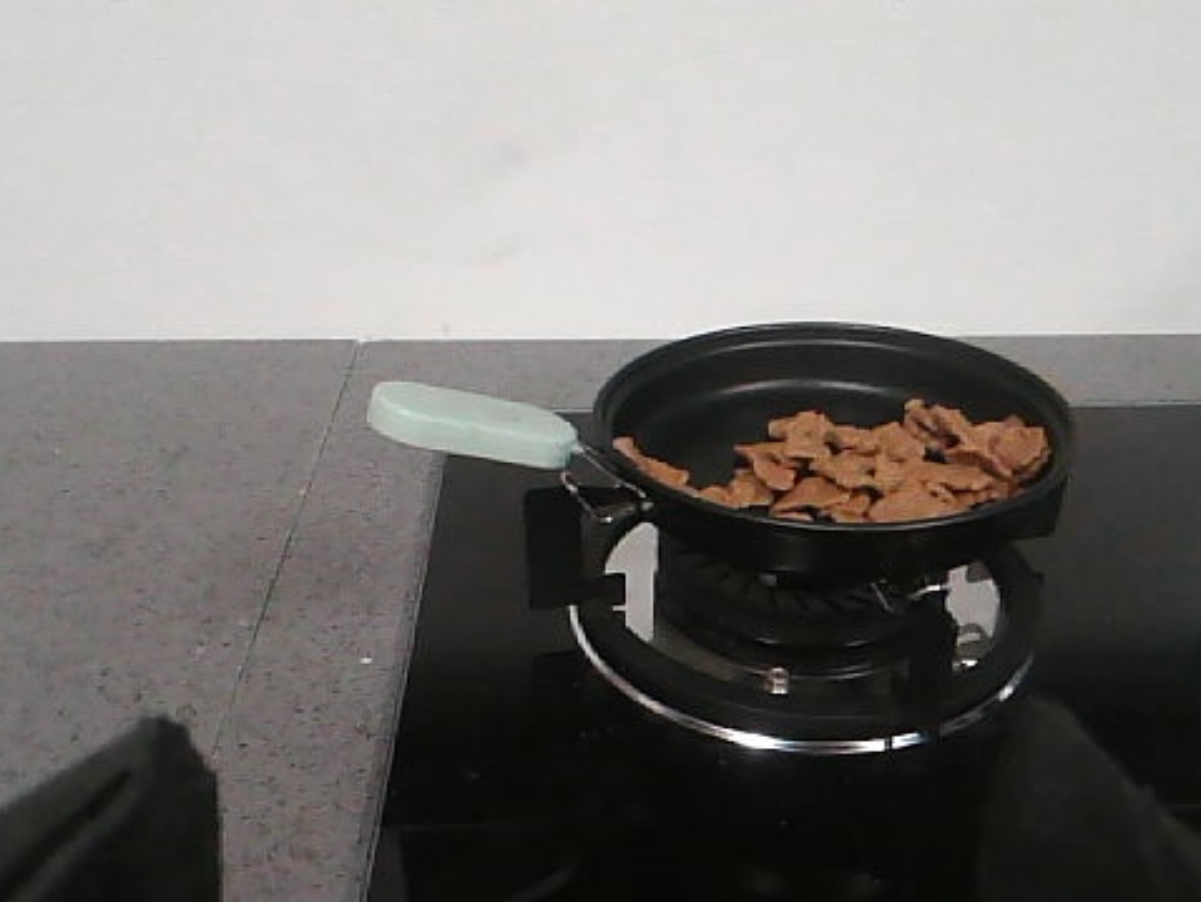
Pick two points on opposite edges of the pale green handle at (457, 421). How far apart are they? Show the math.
Real size ~ 6.4 cm
Edge pixels: (368, 405), (575, 443)
Apparent size = sqrt((575 - 368)**2 + (443 - 405)**2) = 210 px
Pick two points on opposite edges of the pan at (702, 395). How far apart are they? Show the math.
Real size ~ 19.7 cm
Edge pixels: (456, 454), (1071, 454)
Apparent size = 1071 - 456 = 615 px
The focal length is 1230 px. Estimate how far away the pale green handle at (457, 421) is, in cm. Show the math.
Depth = focal length * real size / apparent size = 1230 * 6.4 / 210 = 37.5 cm
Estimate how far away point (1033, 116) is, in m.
0.651
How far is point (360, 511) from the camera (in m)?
0.545
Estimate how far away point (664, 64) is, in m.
0.630
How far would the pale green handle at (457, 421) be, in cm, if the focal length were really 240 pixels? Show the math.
Depth = focal length * real size / apparent size = 240 * 6.4 / 210 = 7.3 cm
